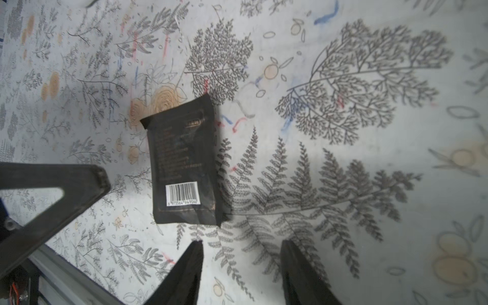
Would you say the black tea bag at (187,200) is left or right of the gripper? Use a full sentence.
In the photo, the black tea bag is found to the left of the gripper.

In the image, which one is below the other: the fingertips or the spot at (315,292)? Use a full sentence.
In the image, the spot at (315,292) is below the fingertips.

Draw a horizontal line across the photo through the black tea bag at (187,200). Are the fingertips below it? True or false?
True.

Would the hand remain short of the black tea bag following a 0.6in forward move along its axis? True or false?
true

